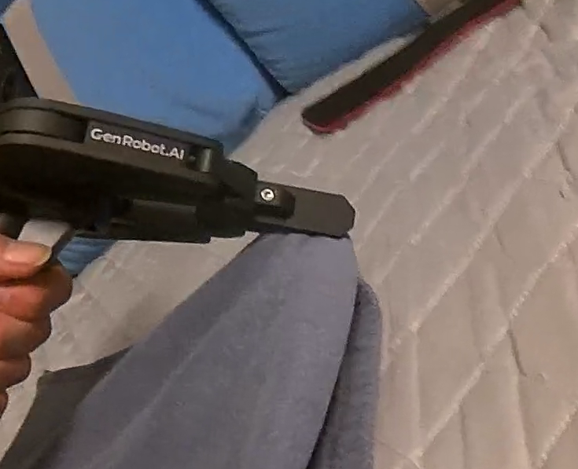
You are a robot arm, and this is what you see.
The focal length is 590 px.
Q1. From the camera, how far is the point at (365, 183)?
a: 9.2 centimetres b: 4.6 centimetres c: 18.4 centimetres d: 37.1 centimetres
A1. d

Q2. Which is closer: the point at (289, 16), the point at (484, 437)?
a: the point at (484, 437) b: the point at (289, 16)
A2. a

Q3. Guess how far the point at (400, 5) is from the lens.
a: 221.7 centimetres b: 48.8 centimetres c: 104.0 centimetres d: 472.4 centimetres
A3. b

Q4. Where along the depth axis is the point at (373, 226), counting from the camera?
a: 46.1 centimetres b: 32.2 centimetres
A4. b

Q5. Say which is more distant from the camera: the point at (237, 45) or the point at (113, 142).
a: the point at (237, 45) b: the point at (113, 142)
A5. a

Q6. How much distance lies between the point at (289, 16) and the point at (365, 183), point to point?
a: 23.6 centimetres b: 40.0 centimetres
A6. a

